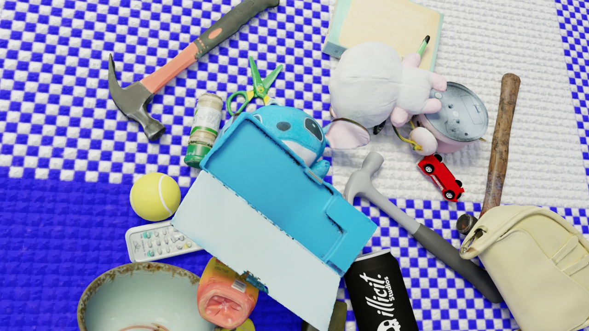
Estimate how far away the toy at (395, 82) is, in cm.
65.8
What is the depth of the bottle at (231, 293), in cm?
53.4
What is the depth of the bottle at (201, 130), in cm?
61.9
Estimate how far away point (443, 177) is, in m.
0.688
